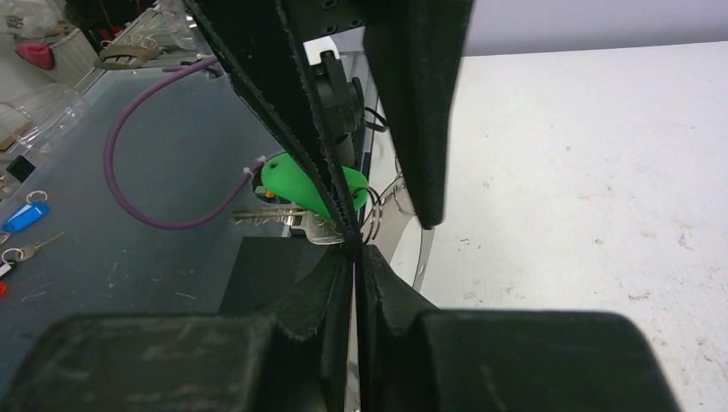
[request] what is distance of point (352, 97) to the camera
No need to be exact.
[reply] 14 inches
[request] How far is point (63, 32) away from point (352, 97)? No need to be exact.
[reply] 98 inches
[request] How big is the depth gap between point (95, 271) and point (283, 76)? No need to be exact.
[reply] 13 inches
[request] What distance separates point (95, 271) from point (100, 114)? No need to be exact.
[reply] 13 inches
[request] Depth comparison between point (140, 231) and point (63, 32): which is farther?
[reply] Point (63, 32)
